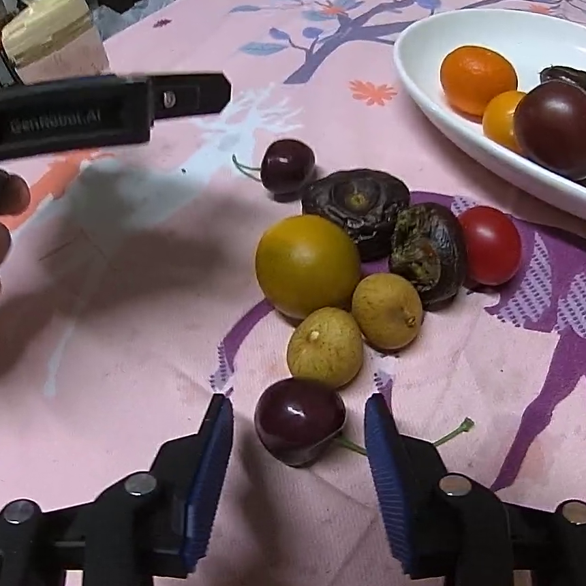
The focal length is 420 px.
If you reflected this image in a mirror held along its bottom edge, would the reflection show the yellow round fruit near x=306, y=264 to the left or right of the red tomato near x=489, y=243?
left
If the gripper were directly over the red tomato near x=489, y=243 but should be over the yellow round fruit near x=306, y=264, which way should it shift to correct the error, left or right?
left
